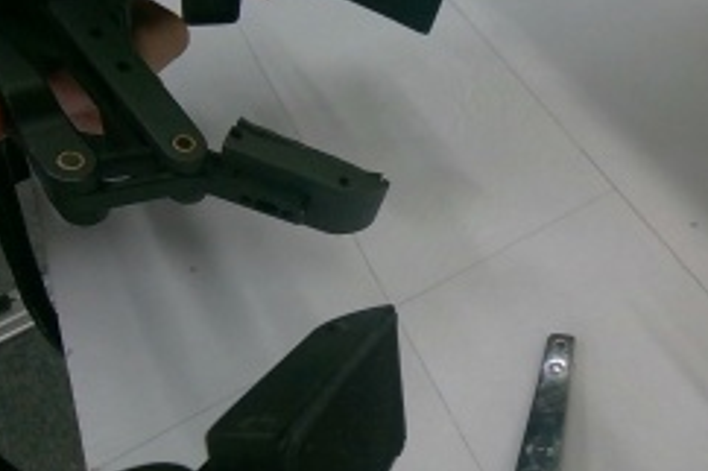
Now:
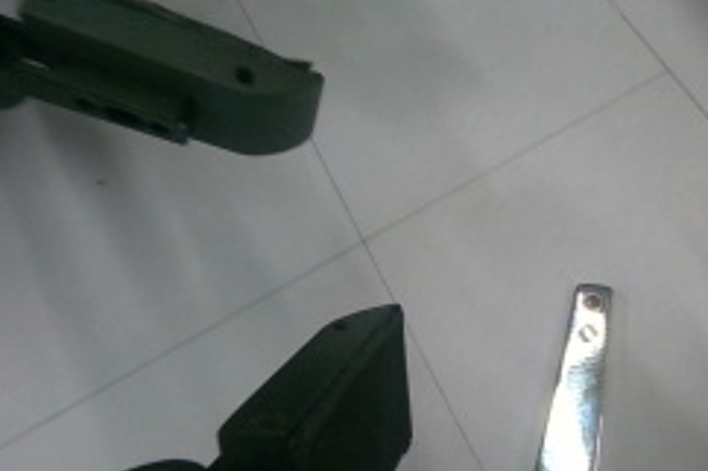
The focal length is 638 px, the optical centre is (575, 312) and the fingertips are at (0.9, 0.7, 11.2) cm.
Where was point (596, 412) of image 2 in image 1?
[562, 420]
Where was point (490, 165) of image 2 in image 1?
[488, 253]
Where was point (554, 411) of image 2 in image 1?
[531, 419]
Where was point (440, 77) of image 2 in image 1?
[452, 191]
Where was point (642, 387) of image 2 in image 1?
[597, 408]
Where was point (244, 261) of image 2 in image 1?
[303, 323]
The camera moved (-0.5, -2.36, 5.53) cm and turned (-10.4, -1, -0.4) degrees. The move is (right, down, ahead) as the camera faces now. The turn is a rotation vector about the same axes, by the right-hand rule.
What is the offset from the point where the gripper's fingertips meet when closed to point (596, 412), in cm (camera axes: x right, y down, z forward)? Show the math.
Same point in image 1: (562, 420)
Lens distortion: small
Corrected for the turn = (562, 420) rotated by (10.4, 1, 0.4) degrees = (573, 303)
Parallax in y = 303 - 412 = -109 px
Pixels from centre = 303 - 312 = -9 px
Depth = (focal length * move down - pixels from centre * move ahead) / parallax = (638 * (-2.36) - (-9) * 5.53) / (-109) = (-1505.68 - (-49.77)) / (-109) = -1455.91 / (-109) = 13.4 cm
Right of the camera = (x - centre x) * depth / focal length = (596 - 575) * 13.4 / 638 = 0.4 cm
Down from the camera = (y - centre y) * depth / focal length = (412 - 312) * 13.4 / 638 = 2.1 cm
Offset = (right, down, depth) - fingertips = (0.4, 2.1, 13.4) - (0.9, 0.7, 11.2) = (-0.5, 1.4, 2.2) cm
Is that point where the fingertips would close? no
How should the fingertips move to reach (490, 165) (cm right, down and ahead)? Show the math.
Same point in image 1: (488, 253)
Lens distortion: small
Corrected for the turn = (488, 253) rotated by (10.4, 1, 0.4) degrees = (497, 133)
Parallax in y = 133 - 165 = -32 px
Pixels from centre = 133 - 312 = -179 px
Depth = (focal length * move down - pixels from centre * move ahead) / parallax = (638 * (-2.36) - (-179) * 5.53) / (-32) = (-1505.68 - (-989.87)) / (-32) = -515.81 / (-32) = 16.1 cm
Right of the camera = (x - centre x) * depth / focal length = (490 - 575) * 16.1 / 638 = -2.1 cm
Down from the camera = (y - centre y) * depth / focal length = (165 - 312) * 16.1 / 638 = -3.7 cm
Offset = (right, down, depth) - fingertips = (-2.1, -3.7, 16.1) - (0.9, 0.7, 11.2) = (-3.0, -4.4, 4.9) cm
Is that point where the fingertips would close? no
